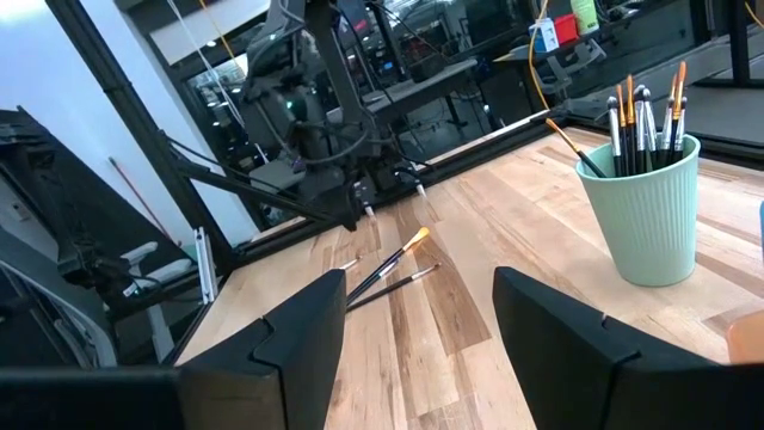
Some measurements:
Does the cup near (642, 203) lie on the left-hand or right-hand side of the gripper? Right
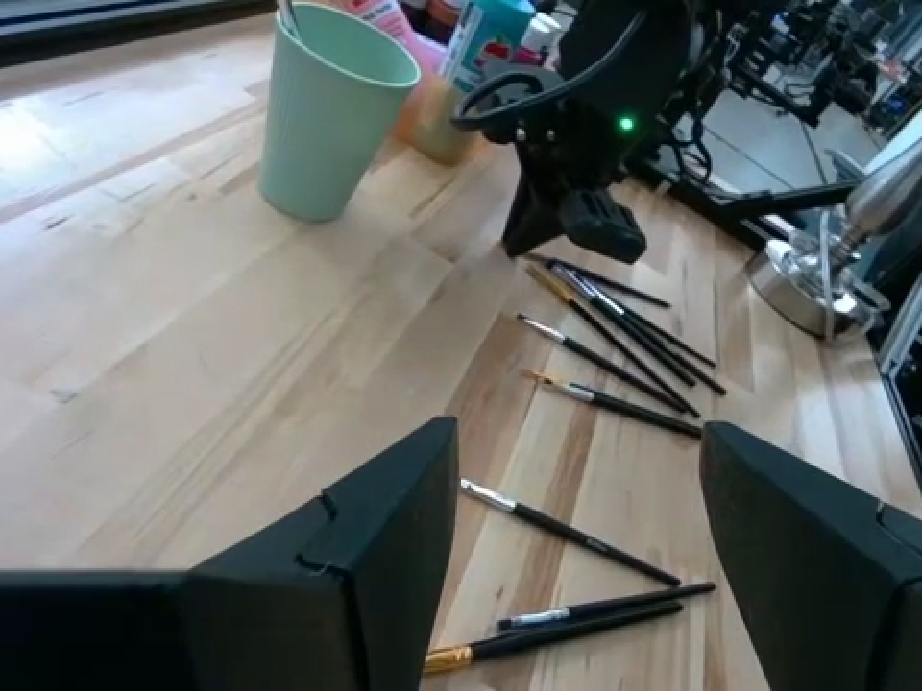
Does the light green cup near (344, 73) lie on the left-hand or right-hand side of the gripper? Left
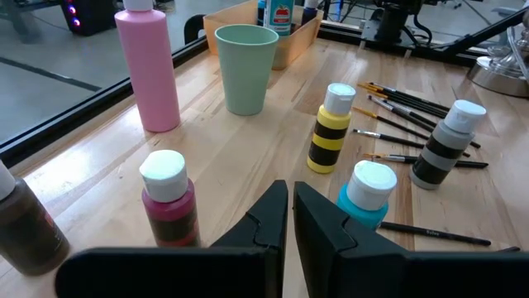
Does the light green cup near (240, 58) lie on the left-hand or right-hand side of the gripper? Left
